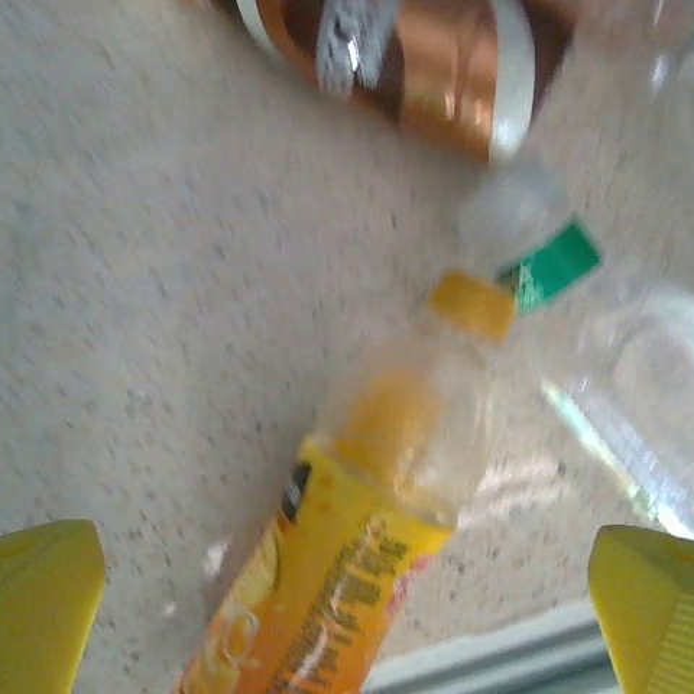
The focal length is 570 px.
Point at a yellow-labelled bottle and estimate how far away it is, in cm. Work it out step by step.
Pixel: (395, 456)
Opposite edges: (295, 466), (442, 545)
Apparent size = sqrt((442 - 295)^2 + (545 - 466)^2) = 167 px
Real size: about 5.6 cm
Distance from the camera = focal length * real size / apparent size = 570 * 5.6 / 167 = 19.1 cm
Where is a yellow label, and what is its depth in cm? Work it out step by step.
Pixel: (301, 622)
Opposite edges: (244, 567), (381, 639)
Apparent size = sqrt((381 - 244)^2 + (639 - 567)^2) = 155 px
Real size: about 5.4 cm
Distance from the camera = focal length * real size / apparent size = 570 * 5.4 / 155 = 19.9 cm
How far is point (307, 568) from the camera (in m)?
0.184
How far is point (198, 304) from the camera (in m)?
0.230
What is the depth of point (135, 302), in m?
0.228
